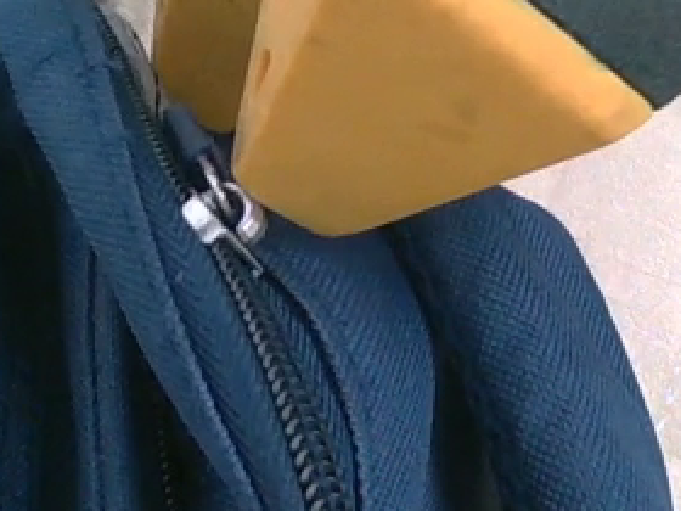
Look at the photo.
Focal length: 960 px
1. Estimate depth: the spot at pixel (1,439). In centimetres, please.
13.2
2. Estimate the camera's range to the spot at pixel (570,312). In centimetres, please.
11.7
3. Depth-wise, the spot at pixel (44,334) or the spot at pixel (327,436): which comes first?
spot at pixel (327,436)
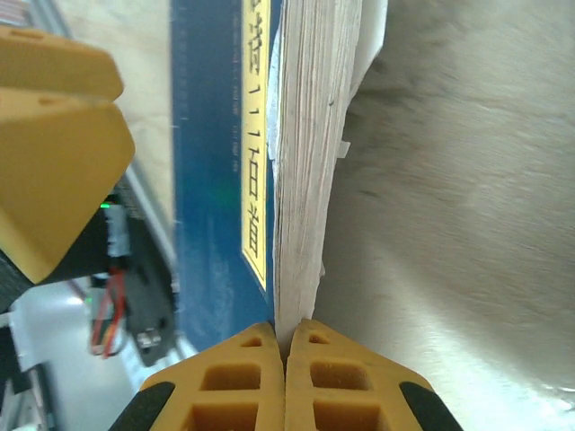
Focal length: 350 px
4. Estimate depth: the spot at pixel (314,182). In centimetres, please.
8.0
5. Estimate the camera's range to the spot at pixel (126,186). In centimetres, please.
25.9
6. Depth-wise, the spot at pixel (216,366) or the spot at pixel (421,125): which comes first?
spot at pixel (216,366)
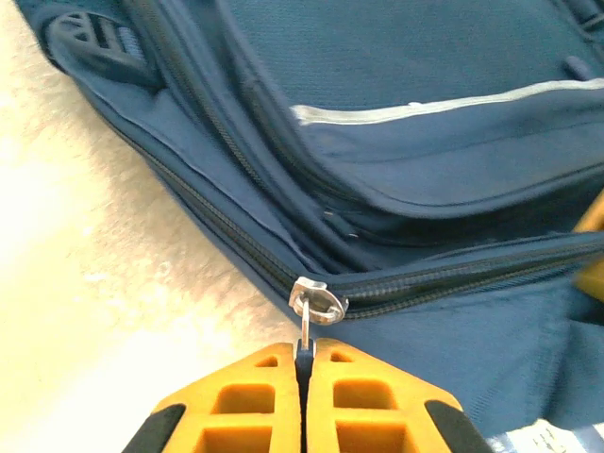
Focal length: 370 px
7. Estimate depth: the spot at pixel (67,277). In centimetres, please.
17.8
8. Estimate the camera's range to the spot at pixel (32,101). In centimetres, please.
20.4
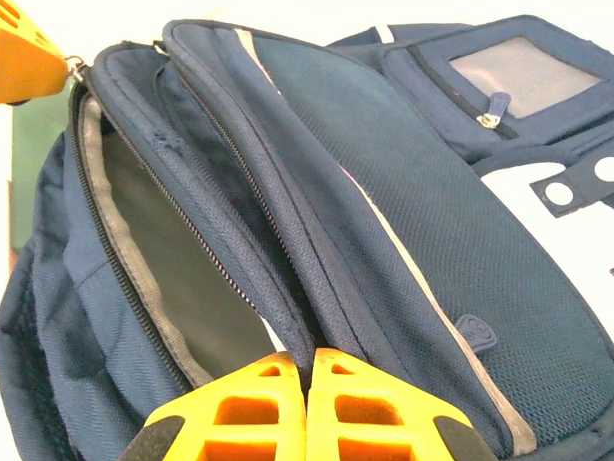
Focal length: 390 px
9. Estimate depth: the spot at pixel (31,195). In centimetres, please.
32.3
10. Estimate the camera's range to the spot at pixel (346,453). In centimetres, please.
5.9
